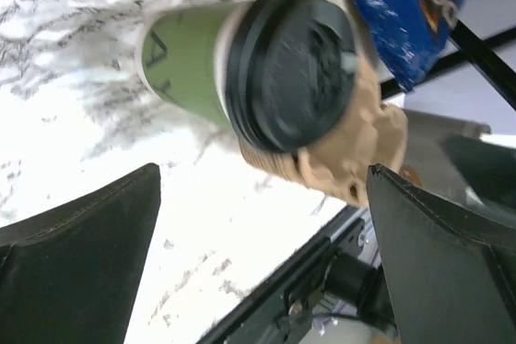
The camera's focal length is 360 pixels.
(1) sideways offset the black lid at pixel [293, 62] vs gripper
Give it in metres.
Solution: That's 0.013 m right.
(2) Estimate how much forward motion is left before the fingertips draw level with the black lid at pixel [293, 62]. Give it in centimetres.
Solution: Roughly 5.3 cm ahead of the tips.
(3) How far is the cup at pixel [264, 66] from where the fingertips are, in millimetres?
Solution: About 46 mm.
